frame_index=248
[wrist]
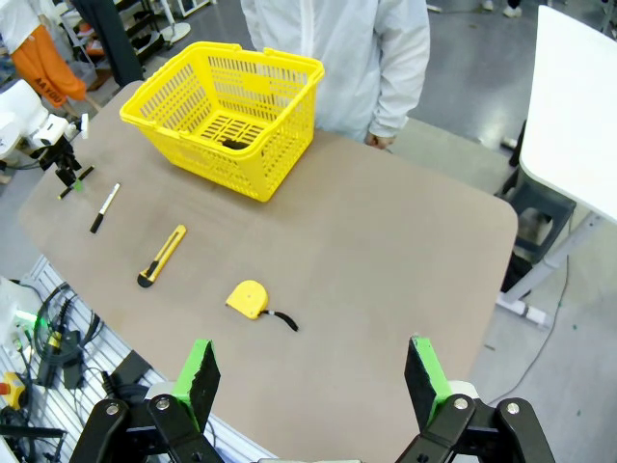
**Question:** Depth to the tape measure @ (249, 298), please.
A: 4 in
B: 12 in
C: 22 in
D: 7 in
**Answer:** C: 22 in

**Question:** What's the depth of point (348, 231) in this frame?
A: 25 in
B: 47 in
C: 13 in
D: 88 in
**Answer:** A: 25 in

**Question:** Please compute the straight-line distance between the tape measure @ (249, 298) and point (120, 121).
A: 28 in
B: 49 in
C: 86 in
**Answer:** A: 28 in

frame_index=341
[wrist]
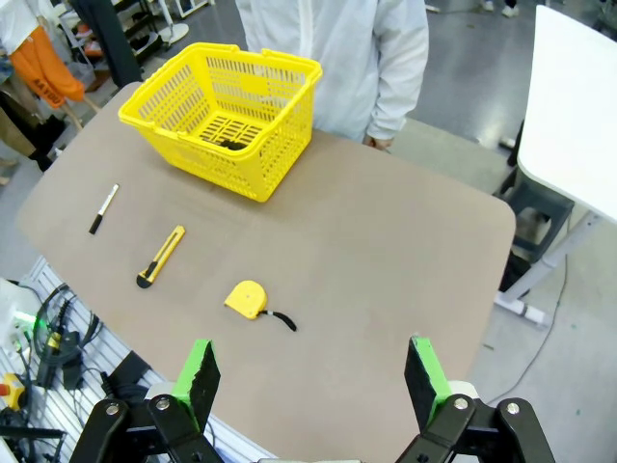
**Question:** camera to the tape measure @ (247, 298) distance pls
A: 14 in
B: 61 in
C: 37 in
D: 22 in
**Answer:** D: 22 in

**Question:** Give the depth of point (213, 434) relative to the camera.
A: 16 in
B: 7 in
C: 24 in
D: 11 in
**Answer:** C: 24 in

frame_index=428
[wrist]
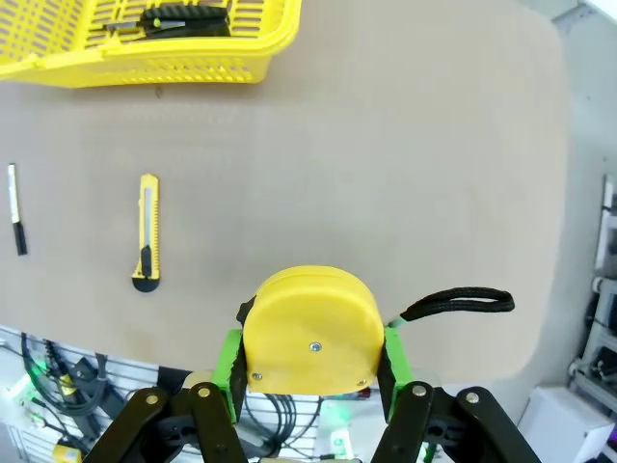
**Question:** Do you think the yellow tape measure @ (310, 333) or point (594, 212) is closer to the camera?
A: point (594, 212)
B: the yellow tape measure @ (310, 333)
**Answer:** B: the yellow tape measure @ (310, 333)

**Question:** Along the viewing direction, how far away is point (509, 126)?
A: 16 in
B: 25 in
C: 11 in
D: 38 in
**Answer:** A: 16 in

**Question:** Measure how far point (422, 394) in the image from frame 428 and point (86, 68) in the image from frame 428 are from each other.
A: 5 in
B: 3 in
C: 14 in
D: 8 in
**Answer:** C: 14 in

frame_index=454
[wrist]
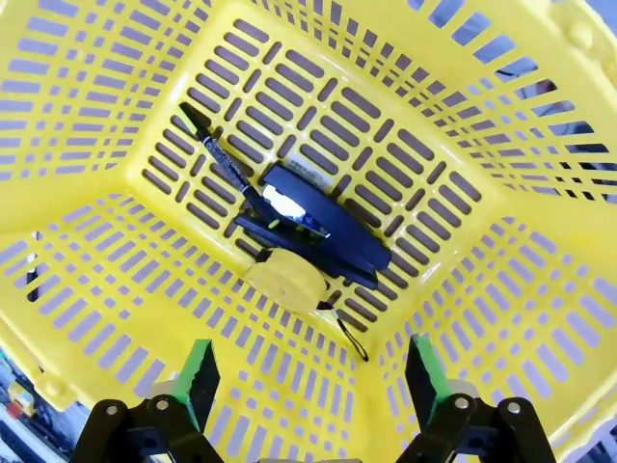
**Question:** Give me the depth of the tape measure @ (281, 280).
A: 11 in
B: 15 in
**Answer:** A: 11 in

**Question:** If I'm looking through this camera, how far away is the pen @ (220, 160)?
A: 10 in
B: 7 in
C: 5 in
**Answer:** A: 10 in

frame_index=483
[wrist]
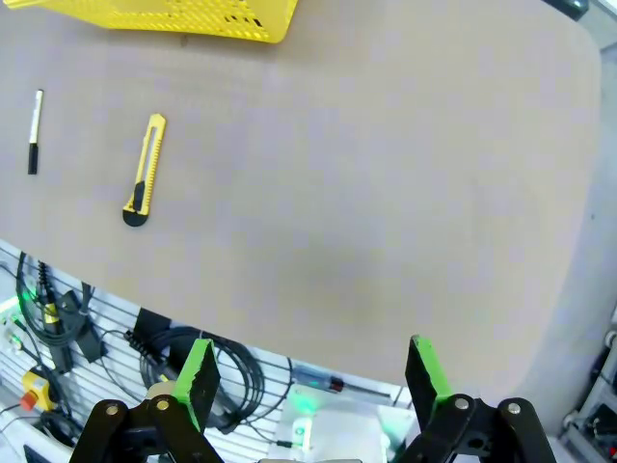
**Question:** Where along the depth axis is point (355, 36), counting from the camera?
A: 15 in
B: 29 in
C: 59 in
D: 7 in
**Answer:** A: 15 in

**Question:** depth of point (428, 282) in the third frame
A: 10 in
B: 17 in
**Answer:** B: 17 in

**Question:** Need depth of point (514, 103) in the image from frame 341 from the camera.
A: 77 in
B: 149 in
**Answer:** A: 77 in

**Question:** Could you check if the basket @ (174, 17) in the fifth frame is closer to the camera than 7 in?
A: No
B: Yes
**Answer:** A: No

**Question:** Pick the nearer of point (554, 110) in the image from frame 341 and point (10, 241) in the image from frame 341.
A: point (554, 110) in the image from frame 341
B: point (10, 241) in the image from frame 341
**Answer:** A: point (554, 110) in the image from frame 341

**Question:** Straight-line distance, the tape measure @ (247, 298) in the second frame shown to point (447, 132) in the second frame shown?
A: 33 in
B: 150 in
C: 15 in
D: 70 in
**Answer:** D: 70 in

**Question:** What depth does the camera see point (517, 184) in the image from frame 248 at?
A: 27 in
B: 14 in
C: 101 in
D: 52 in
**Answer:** D: 52 in

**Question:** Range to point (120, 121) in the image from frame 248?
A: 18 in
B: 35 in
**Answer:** B: 35 in

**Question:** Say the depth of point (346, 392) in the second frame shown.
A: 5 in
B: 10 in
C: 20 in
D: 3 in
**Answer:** C: 20 in

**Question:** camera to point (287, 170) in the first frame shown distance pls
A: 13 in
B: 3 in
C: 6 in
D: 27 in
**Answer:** D: 27 in

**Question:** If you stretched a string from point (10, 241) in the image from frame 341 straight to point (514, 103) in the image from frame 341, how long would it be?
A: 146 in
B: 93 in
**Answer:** A: 146 in

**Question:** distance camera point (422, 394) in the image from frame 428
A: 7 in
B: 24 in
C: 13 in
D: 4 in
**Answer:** D: 4 in

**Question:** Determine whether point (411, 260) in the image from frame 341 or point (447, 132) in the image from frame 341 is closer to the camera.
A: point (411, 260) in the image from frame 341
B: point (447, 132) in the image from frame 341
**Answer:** A: point (411, 260) in the image from frame 341

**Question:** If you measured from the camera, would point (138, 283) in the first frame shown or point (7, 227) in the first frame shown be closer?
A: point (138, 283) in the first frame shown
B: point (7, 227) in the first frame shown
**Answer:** A: point (138, 283) in the first frame shown

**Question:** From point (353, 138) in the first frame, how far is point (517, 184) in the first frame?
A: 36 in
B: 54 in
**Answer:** A: 36 in

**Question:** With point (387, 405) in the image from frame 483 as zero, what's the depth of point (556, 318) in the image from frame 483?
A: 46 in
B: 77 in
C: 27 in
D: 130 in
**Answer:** C: 27 in

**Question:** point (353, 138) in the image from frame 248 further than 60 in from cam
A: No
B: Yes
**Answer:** A: No

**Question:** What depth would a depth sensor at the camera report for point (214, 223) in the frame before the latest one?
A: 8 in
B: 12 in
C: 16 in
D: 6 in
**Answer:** B: 12 in

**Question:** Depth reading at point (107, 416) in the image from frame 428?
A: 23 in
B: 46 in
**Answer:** A: 23 in

